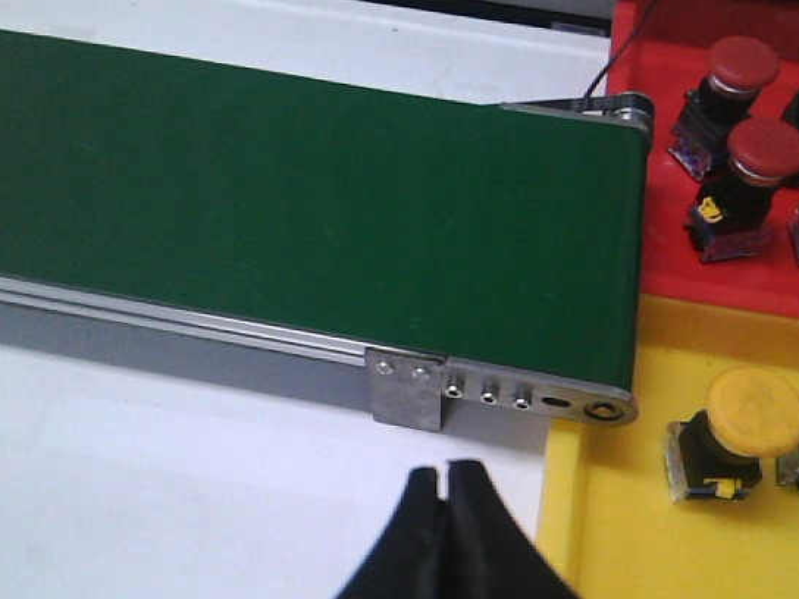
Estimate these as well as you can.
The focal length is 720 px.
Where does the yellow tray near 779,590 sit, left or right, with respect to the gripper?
right

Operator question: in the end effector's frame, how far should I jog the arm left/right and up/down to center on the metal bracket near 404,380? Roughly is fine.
left by 2 cm, then down by 6 cm

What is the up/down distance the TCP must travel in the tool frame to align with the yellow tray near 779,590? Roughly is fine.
down by 15 cm

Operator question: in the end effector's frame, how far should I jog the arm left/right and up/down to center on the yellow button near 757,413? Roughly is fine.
right by 12 cm, then down by 6 cm

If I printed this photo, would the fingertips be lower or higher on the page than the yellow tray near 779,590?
higher

